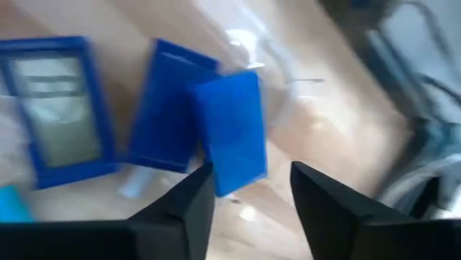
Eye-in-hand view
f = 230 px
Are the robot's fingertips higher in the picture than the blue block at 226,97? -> No.
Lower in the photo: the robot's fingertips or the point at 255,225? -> The point at 255,225.
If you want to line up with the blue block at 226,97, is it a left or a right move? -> Left.
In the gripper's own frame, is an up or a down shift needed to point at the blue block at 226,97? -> Up.
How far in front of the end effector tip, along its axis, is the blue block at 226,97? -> ~1.7cm.
